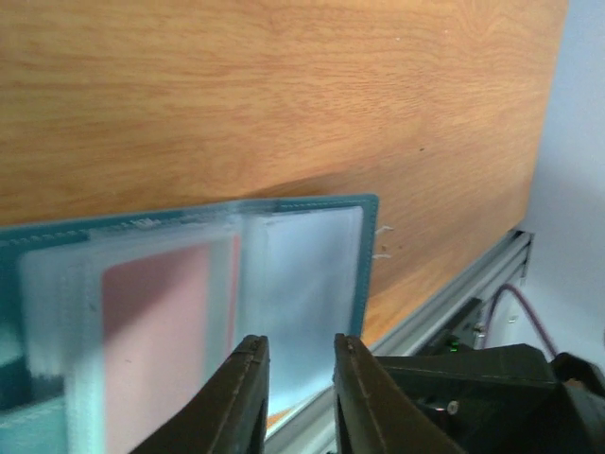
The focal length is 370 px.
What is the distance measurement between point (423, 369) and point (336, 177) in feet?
0.315

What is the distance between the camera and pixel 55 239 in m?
0.095

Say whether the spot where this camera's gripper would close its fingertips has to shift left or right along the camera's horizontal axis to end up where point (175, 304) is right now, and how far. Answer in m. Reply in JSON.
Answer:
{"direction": "left", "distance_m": 0.040}

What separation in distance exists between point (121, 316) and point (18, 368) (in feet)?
0.084

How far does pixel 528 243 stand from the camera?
21.21 inches

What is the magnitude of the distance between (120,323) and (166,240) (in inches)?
1.05

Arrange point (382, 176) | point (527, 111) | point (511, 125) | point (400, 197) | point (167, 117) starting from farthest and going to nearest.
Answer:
point (527, 111) > point (511, 125) > point (400, 197) > point (382, 176) > point (167, 117)

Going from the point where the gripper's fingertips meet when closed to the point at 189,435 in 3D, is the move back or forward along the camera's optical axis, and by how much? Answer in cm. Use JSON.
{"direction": "back", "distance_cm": 4.3}

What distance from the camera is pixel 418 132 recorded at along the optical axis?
0.235 meters

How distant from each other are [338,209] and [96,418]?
12.0cm

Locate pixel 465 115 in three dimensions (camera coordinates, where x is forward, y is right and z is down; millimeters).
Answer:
(280, 126, -82)

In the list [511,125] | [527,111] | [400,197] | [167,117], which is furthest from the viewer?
[527,111]

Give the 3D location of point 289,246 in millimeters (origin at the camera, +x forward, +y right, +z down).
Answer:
(153, -4, 9)

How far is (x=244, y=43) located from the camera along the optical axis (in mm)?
131

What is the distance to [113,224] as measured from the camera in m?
0.110

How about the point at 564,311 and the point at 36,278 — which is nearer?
the point at 36,278

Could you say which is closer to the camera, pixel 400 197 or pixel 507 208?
pixel 400 197

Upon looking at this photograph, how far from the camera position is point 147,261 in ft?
0.352

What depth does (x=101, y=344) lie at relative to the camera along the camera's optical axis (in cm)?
10.0

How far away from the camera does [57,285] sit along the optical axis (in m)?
0.092

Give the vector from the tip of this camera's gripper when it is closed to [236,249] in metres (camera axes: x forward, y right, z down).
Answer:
(0.039, -0.023, -0.025)

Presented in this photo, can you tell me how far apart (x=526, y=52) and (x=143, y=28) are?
0.367 m

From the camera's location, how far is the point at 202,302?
12.7 centimetres

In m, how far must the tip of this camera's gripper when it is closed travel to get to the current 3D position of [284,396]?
0.091

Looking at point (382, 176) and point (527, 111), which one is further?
point (527, 111)

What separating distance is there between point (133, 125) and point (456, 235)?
0.288 metres

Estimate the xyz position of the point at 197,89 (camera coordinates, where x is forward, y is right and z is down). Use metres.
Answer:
(0.122, -0.034, -0.045)
